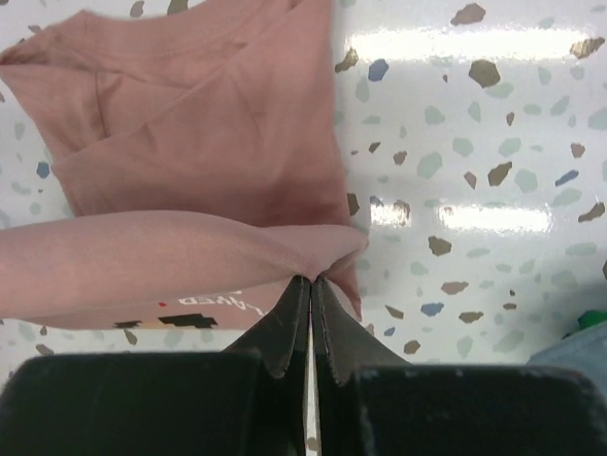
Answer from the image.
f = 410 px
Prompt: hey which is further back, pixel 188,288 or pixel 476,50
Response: pixel 476,50

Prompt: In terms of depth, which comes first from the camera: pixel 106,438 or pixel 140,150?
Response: pixel 106,438

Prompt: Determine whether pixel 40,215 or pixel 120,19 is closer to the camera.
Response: pixel 120,19

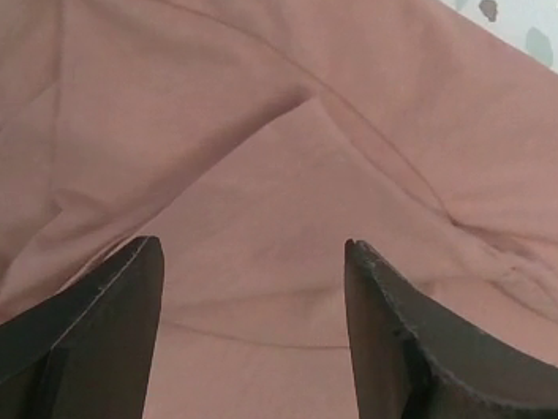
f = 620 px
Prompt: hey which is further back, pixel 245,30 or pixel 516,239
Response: pixel 516,239

